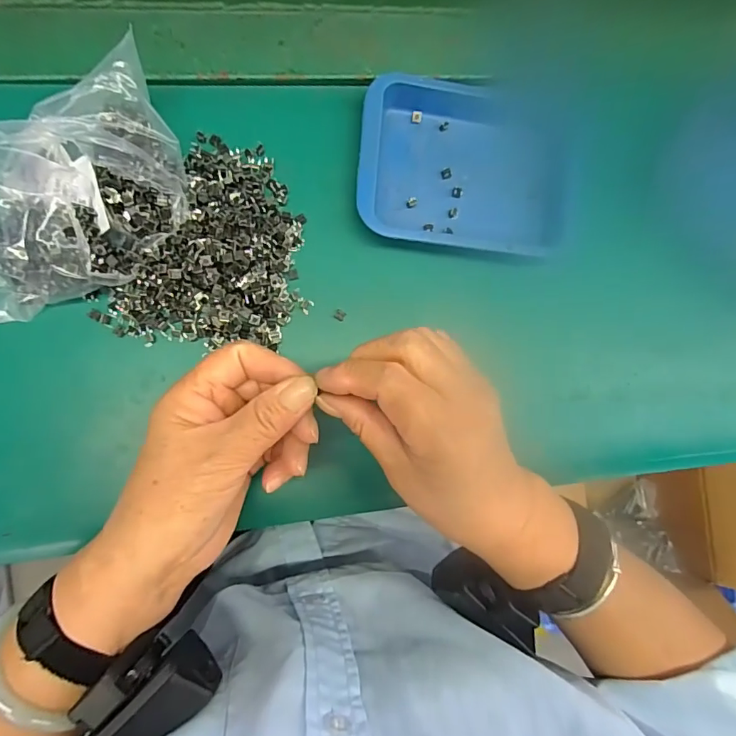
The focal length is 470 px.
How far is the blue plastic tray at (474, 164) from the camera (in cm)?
33.8
